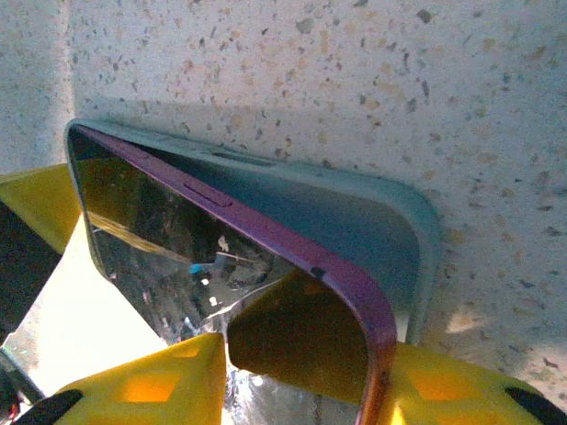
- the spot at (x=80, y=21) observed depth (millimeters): 138
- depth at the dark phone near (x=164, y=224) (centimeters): 11.6
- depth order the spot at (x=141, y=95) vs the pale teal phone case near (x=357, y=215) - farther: spot at (x=141, y=95)
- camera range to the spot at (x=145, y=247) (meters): 0.127
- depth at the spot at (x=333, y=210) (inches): 3.6
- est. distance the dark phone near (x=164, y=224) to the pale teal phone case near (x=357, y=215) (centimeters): 6.4
